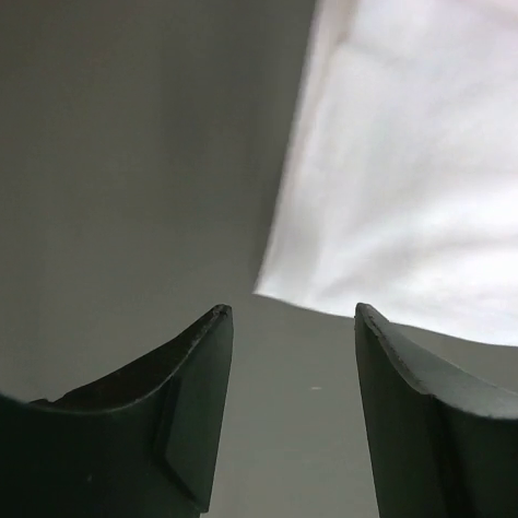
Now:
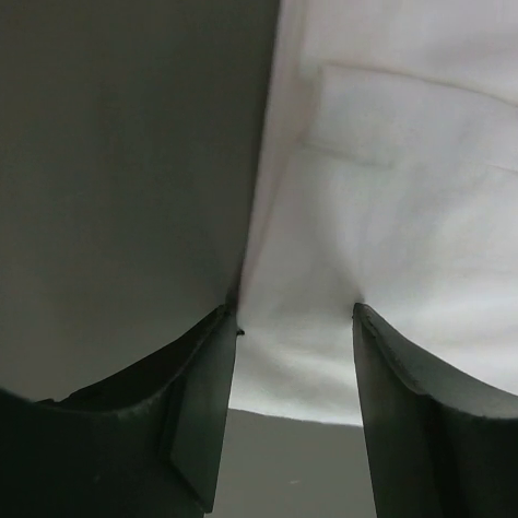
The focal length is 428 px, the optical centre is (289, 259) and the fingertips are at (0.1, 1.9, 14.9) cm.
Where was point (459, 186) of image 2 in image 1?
[465, 89]
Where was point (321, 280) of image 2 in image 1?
[353, 175]
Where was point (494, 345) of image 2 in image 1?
[499, 249]
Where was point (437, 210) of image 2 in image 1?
[445, 114]
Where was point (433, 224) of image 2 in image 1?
[442, 128]
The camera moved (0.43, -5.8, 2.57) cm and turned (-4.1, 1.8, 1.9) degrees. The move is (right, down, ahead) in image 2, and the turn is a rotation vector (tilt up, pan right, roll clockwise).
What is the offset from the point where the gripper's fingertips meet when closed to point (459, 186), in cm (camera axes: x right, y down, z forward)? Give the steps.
In image 1: (465, 89)
Lens distortion: small
With the camera's turn undone = (465, 89) rotated by (4.1, -1.8, -1.9) degrees = (449, 49)
Disparity in y = 49 - 186 = -137 px
Pixels from centre = 49 - 259 = -210 px
Depth = (focal length * move down - pixels from centre * move ahead) / disparity = (428 * (-5.8) - (-210) * 2.57) / (-137) = (-2482.4 - (-539.7)) / (-137) = -1942.7 / (-137) = 14.2 cm
Right of the camera = (x - centre x) * depth / focal length = (459 - 289) * 14.2 / 428 = 5.6 cm
Down from the camera = (y - centre y) * depth / focal length = (186 - 259) * 14.2 / 428 = -2.4 cm
Offset = (right, down, depth) - fingertips = (5.6, -2.4, 14.2) - (0.1, 1.9, 14.9) = (5.5, -4.3, -0.7) cm
If I closed now, would that point be between the fingertips? no
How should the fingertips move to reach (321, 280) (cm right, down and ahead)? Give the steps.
In image 1: (353, 175)
Lens distortion: small
With the camera's turn undone = (353, 175) rotated by (4.1, -1.8, -1.9) degrees = (337, 141)
Disparity in y = 141 - 280 = -139 px
Pixels from centre = 141 - 259 = -118 px
Depth = (focal length * move down - pixels from centre * move ahead) / disparity = (428 * (-5.8) - (-118) * 2.57) / (-139) = (-2482.4 - (-303.26)) / (-139) = -2179.14 / (-139) = 15.7 cm
Right of the camera = (x - centre x) * depth / focal length = (321 - 289) * 15.7 / 428 = 1.2 cm
Down from the camera = (y - centre y) * depth / focal length = (280 - 259) * 15.7 / 428 = 0.8 cm
Offset = (right, down, depth) - fingertips = (1.2, 0.8, 15.7) - (0.1, 1.9, 14.9) = (1.1, -1.1, 0.8) cm
If I closed now, would that point be between the fingertips? maybe
